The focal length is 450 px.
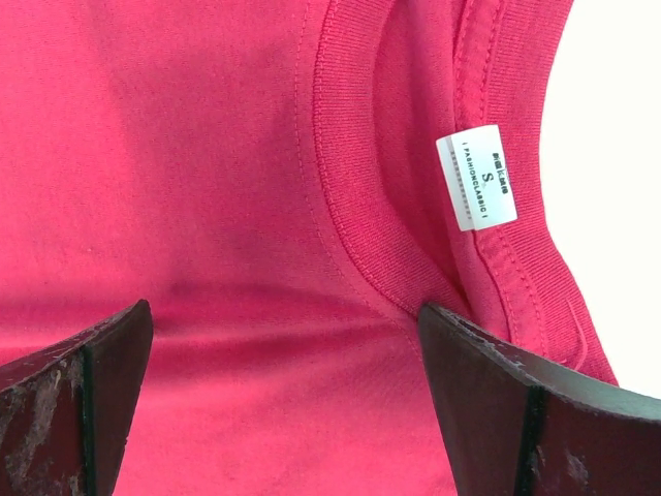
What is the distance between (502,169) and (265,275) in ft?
0.26

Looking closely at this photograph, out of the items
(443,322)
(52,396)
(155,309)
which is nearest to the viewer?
(52,396)

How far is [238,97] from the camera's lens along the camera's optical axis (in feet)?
0.45

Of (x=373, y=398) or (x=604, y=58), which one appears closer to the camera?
(x=604, y=58)

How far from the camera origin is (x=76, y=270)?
0.15m

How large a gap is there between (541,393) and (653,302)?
0.318 ft

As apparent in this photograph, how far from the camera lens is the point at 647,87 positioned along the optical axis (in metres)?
0.14

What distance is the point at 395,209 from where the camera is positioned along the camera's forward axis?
0.14 m

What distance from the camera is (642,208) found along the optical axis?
0.473 ft

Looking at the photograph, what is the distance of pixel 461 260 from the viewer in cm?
13.9

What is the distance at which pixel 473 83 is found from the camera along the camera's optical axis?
0.13 metres

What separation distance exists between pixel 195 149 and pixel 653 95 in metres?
0.14

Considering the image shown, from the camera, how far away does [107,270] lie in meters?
0.15

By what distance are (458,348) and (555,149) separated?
0.07m

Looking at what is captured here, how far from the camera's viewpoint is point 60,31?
0.438 ft

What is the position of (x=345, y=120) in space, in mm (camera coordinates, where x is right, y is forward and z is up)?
(4, 134, 38)

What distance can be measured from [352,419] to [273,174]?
92mm

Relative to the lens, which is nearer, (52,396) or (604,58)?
(52,396)

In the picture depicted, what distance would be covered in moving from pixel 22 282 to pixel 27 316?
0.51 inches

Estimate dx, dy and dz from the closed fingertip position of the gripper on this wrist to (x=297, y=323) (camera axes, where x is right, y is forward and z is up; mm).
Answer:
(4, 5, -5)

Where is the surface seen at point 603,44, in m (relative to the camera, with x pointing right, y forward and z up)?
(0.079, 0.135, 0.059)

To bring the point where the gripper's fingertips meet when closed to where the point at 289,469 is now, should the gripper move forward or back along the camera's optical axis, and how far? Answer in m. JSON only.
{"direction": "forward", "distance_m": 0.022}

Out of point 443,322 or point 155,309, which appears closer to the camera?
point 443,322

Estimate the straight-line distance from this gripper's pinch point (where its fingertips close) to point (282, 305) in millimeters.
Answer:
5

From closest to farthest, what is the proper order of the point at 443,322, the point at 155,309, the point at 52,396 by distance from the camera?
the point at 52,396 → the point at 443,322 → the point at 155,309

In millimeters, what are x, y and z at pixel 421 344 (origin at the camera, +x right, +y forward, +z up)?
(30, 149, -32)

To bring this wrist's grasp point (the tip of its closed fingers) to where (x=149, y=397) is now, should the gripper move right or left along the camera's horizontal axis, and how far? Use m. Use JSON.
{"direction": "left", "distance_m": 0.052}
